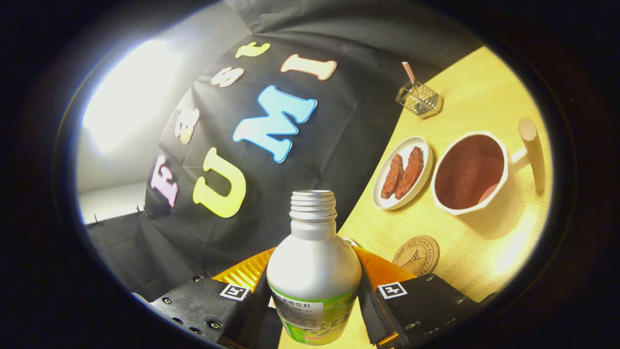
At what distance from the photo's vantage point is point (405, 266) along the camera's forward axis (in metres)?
0.162

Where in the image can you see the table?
(490,256)

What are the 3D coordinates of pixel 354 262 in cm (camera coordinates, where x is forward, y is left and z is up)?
(9.0, -2.9, -6.6)

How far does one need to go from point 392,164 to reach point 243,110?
2.178 ft

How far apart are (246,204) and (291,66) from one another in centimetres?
78.4

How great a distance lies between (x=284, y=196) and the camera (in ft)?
2.078

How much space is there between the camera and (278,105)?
25.20 inches

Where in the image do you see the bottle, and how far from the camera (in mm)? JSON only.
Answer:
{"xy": [313, 266], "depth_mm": 80}

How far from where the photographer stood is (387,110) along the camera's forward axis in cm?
59.8

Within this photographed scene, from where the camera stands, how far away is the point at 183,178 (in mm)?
690

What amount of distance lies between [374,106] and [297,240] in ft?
2.285

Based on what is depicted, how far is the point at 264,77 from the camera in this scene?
65.4 centimetres

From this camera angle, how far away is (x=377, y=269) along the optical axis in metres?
0.087

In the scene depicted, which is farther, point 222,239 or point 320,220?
point 222,239

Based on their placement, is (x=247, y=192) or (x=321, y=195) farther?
(x=247, y=192)

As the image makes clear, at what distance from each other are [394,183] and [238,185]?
59.2 cm

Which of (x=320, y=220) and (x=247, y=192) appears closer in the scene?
(x=320, y=220)

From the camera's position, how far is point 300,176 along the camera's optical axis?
0.628m

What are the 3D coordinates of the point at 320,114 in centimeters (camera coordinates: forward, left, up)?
(62.3, -4.0, 27.9)
